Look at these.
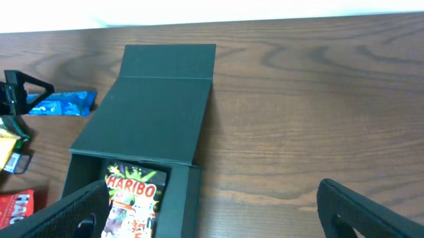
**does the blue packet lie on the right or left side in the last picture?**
left

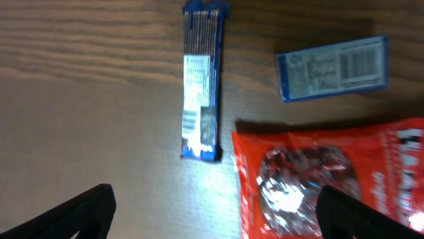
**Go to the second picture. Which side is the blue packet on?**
right

